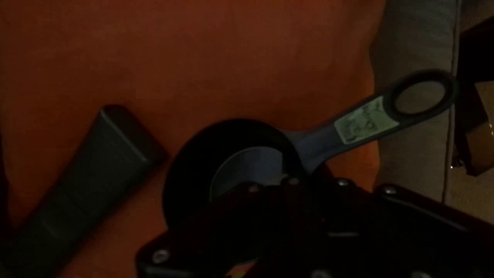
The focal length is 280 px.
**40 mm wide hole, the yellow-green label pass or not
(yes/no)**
yes

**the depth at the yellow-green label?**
144 mm

